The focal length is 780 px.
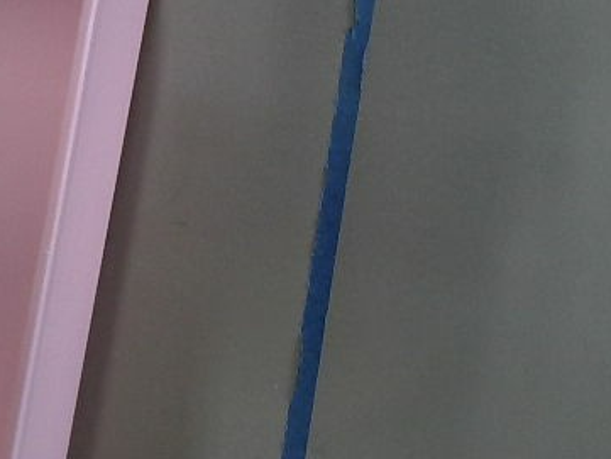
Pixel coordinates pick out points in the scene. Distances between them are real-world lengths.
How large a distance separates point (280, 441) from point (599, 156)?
183 mm

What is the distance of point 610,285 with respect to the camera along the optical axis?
0.337 metres

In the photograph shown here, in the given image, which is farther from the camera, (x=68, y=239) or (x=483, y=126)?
(x=483, y=126)

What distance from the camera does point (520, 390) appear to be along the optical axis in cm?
33.7

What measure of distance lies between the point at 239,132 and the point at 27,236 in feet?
0.327

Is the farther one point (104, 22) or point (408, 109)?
point (408, 109)

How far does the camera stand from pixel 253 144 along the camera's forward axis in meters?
0.334

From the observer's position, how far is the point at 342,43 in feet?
1.093

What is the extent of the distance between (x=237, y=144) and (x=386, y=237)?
0.246ft

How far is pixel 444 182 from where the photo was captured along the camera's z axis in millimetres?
335

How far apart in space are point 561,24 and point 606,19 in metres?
0.020

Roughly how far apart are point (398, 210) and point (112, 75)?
0.431 feet

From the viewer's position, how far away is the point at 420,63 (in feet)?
1.095

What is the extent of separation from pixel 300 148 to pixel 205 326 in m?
0.086

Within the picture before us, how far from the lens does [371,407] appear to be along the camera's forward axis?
0.337 meters

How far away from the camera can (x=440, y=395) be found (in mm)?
337

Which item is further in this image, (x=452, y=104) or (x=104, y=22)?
(x=452, y=104)

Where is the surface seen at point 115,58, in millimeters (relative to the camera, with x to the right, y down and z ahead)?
(-68, -61, 277)

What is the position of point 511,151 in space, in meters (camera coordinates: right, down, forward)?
(0.088, -0.033, 0.335)

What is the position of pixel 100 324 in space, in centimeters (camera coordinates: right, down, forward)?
(-8.7, 4.0, 33.4)

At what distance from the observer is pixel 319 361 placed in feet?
1.102
